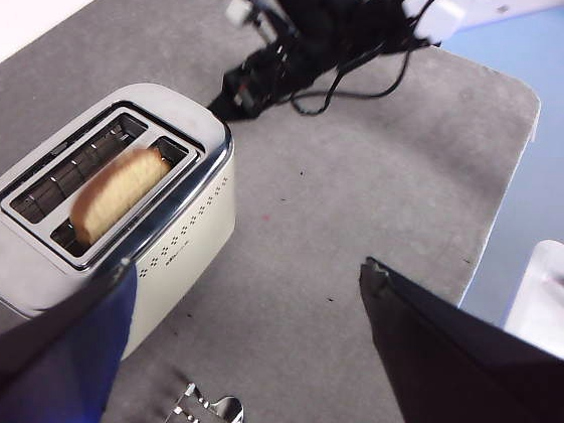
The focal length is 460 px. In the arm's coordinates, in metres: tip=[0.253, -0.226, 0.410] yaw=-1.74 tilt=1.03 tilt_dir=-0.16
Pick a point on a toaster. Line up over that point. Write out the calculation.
Toaster: pixel (15, 242)
Going straight down, the gripper lands: below the image
Offset right in the image ≈ -0.199 m
Offset up in the image ≈ 0.135 m
Image right, in the arm's axes = (cos(yaw), sin(yaw)) = (cos(-1.74), sin(-1.74)) = (-0.168, -0.986)
Image up, in the arm's axes = (-sin(yaw), cos(yaw)) = (0.986, -0.168)
Move = offset right × image right + offset up × image up = -0.199 × (-0.168, -0.986) + 0.135 × (0.986, -0.168) = (0.167, 0.174) m
Target = tip + move = (0.253, -0.226) + (0.167, 0.174) = (0.420, -0.052) m
Distance to move = √(0.167² + 0.174²) = 0.241 m
Lined up to begin with (within 0.02 m)? 0.241 ≥ 0.02, so no
